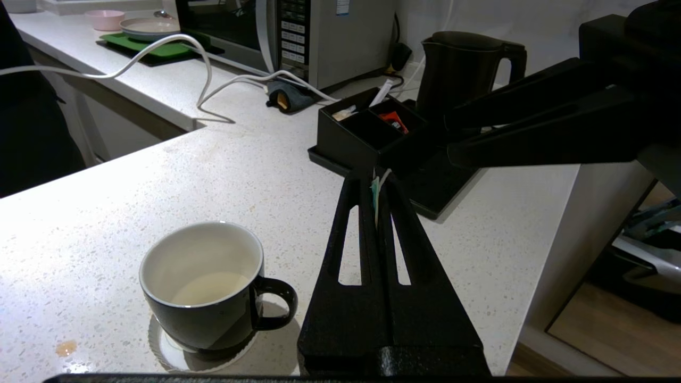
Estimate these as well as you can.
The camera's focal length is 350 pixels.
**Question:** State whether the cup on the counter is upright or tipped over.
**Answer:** The cup is standing upright.

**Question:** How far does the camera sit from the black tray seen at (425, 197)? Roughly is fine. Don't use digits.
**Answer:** Fifty-one centimetres

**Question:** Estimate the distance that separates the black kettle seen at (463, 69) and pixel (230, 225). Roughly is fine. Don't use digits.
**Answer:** Forty-six centimetres

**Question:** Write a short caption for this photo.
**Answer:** Robot gripper above a kitchen counter

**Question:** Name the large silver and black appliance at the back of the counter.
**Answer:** A microwave oven

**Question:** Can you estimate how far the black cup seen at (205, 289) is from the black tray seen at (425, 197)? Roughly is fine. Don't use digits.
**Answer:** Thirty-two centimetres

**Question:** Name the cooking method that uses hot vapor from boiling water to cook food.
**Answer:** Steaming

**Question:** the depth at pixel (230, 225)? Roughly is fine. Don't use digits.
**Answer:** Thirty centimetres

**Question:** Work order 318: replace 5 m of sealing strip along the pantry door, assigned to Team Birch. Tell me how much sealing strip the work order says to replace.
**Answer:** The work order says to replace 5 m of sealing strip.

